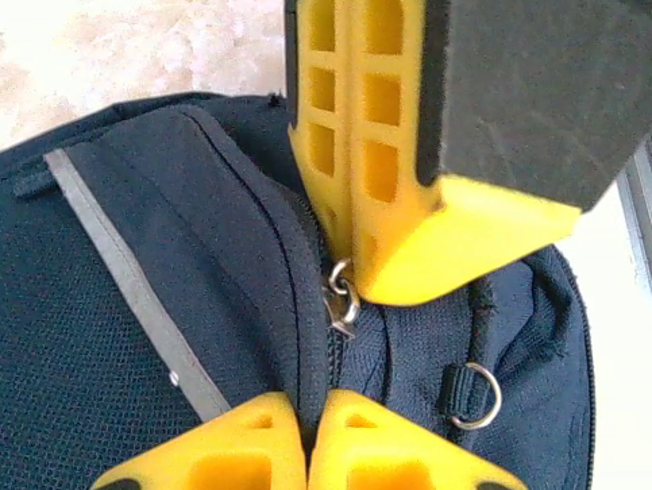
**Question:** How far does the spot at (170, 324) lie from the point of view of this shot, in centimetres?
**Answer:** ~14.4 cm

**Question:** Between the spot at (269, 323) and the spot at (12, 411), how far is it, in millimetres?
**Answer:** ~88 mm

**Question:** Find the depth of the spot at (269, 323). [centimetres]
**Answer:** ~11.8 cm

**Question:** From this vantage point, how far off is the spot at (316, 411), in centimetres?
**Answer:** ~8.5 cm

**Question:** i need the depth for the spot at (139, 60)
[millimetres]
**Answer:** ~416 mm

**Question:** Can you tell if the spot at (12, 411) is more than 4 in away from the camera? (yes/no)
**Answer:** Yes

